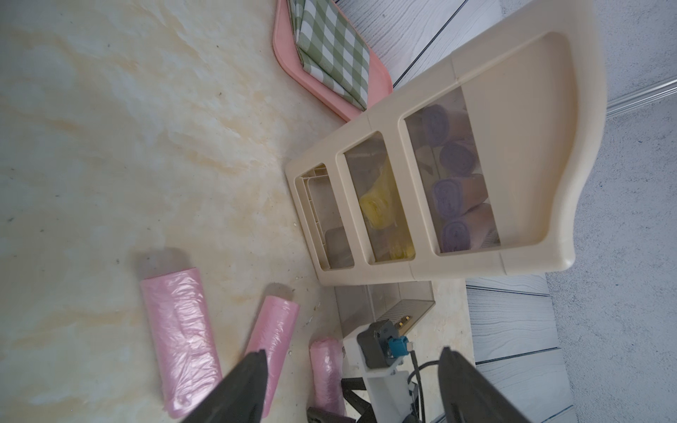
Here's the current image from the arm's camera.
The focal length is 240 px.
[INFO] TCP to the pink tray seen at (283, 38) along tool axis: 355 millimeters
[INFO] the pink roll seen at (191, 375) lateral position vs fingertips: left by 116 millimeters
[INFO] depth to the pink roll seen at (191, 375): 177 millimeters
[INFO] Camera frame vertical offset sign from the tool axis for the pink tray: up
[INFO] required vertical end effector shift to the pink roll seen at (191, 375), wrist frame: down by 86 millimeters
